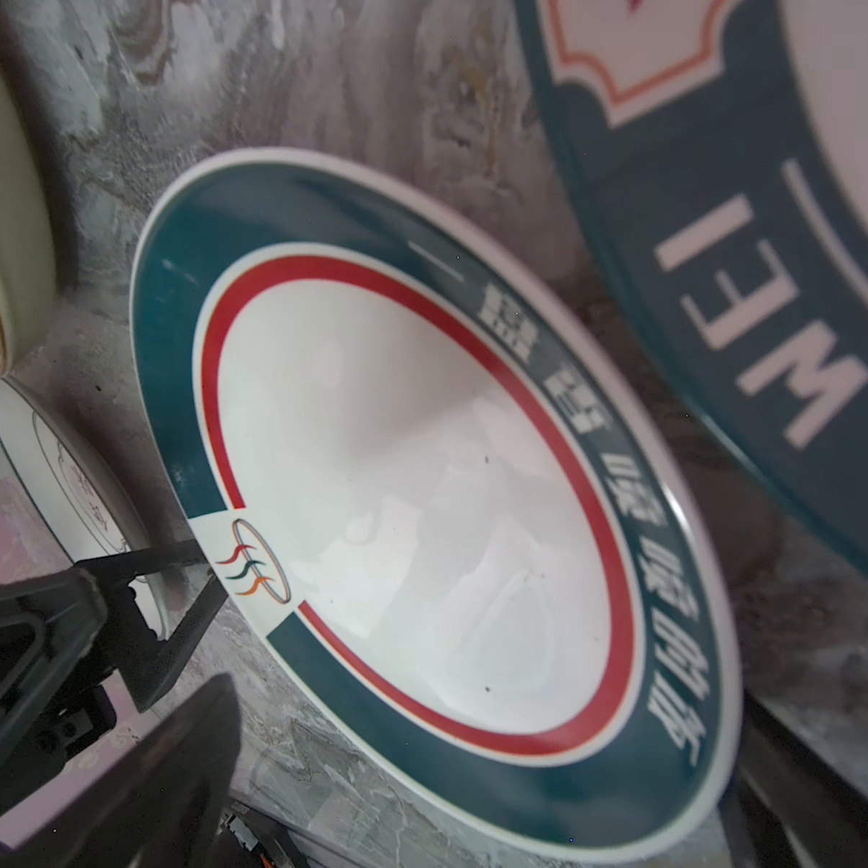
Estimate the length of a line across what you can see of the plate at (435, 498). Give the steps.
Real size ≈ 16.0 cm
Edges: (183, 175), (690, 829)
Apparent size = √((690 − 183)² + (829 − 175)²) = 828 px
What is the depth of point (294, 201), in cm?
9.1
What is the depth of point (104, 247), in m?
0.174
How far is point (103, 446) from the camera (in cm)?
27.3
